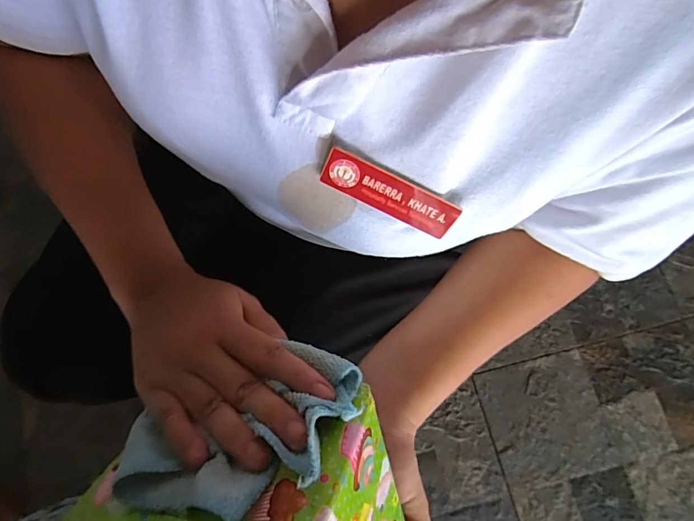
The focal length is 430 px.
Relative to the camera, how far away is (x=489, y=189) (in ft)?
0.680

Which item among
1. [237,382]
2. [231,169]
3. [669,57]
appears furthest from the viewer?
[231,169]

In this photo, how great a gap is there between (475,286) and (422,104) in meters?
0.163

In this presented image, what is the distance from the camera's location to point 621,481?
2.580 ft

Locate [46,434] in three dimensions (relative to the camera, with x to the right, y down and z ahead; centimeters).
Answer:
(-56.0, 32.3, 76.1)

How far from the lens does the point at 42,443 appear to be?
2.473 ft

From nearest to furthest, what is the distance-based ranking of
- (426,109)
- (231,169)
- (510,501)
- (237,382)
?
1. (426,109)
2. (237,382)
3. (231,169)
4. (510,501)

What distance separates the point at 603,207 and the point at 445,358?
0.129m

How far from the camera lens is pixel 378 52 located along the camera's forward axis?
15.6 cm

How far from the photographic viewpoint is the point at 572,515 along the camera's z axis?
2.518 ft

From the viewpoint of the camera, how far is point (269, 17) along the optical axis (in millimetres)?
178

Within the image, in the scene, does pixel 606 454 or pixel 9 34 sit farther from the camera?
pixel 606 454

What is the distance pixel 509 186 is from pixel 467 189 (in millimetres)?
18

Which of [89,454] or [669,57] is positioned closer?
[669,57]

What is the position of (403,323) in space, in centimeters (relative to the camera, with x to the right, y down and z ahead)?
(3.9, 4.5, 31.5)

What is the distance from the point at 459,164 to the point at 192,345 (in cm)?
16.4

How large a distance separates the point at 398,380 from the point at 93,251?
0.220 meters

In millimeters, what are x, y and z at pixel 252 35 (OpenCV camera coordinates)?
(-41, -95, 181)

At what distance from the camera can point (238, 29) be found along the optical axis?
17.7 cm

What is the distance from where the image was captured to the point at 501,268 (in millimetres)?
311

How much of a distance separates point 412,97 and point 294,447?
161mm

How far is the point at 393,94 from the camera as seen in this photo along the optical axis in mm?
186
